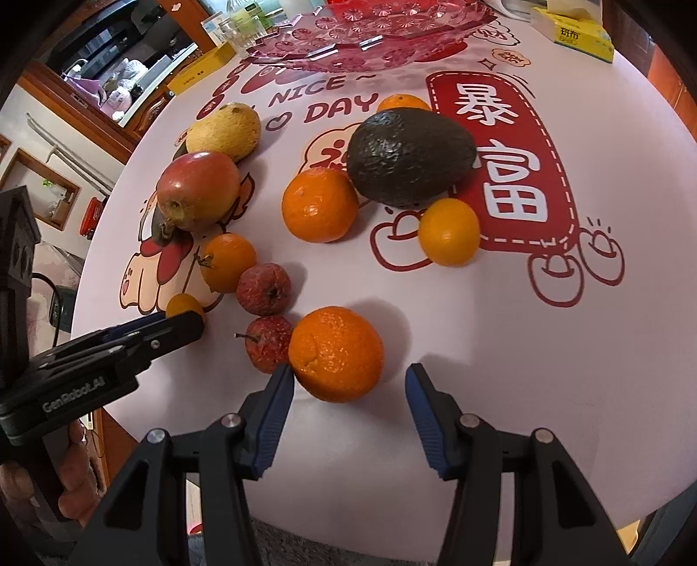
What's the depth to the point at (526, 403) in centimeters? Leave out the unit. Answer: 10.7
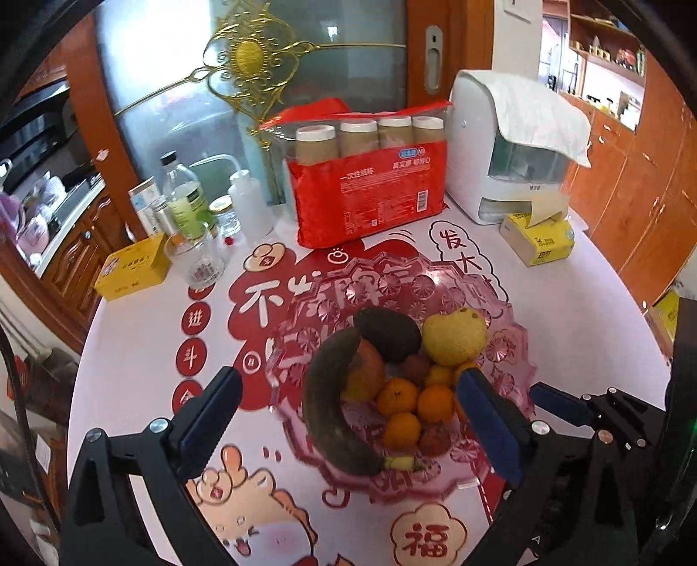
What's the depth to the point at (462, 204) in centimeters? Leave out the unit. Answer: 47.3
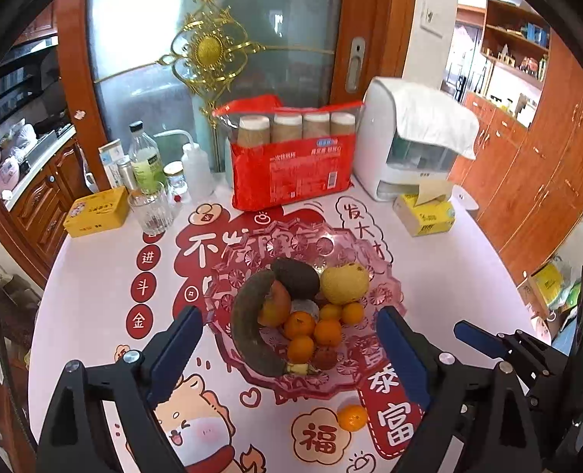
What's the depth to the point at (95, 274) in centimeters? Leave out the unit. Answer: 35.7
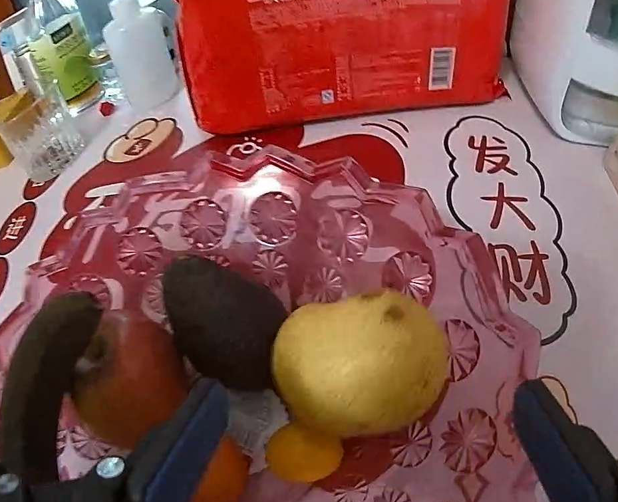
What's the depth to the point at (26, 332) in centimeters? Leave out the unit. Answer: 14.7
